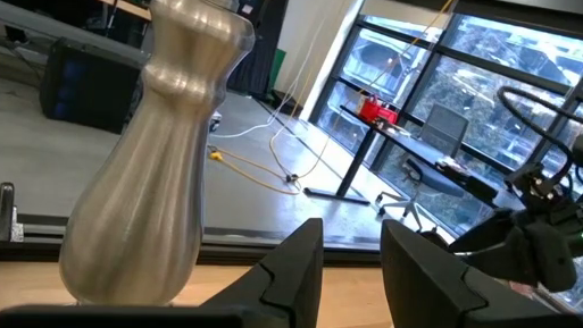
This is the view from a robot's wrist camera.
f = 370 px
the spot at pixel (82,302) or the spot at pixel (486,240) nearer to camera -> the spot at pixel (82,302)
The spot at pixel (418,299) or the spot at pixel (539,207), farther from camera? -> the spot at pixel (539,207)
Which has more distance from the camera: the spot at pixel (433,84) or the spot at pixel (517,297)? -> the spot at pixel (433,84)
